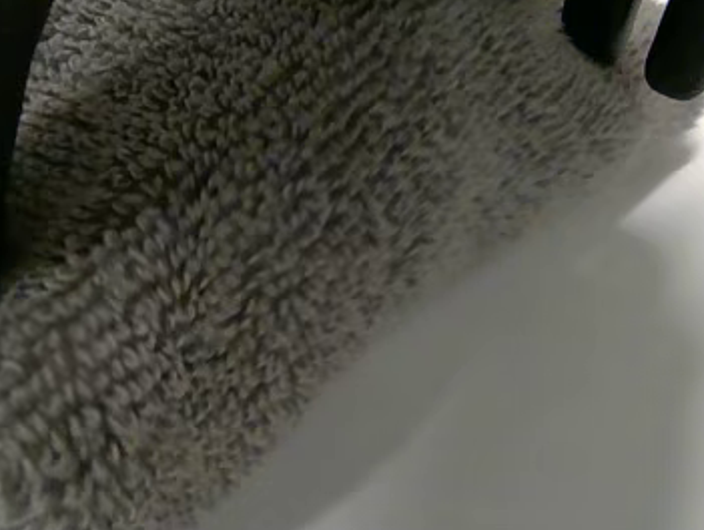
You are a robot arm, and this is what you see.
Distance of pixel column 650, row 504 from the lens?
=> 23.0 cm
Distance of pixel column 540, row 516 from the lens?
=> 22.7 cm
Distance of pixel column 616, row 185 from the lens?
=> 32.9 cm
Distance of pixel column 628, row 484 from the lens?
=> 23.4 cm
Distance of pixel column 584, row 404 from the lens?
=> 25.4 cm
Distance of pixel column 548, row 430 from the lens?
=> 24.7 cm
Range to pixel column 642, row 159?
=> 34.3 cm
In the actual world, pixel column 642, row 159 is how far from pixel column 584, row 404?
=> 13.8 cm
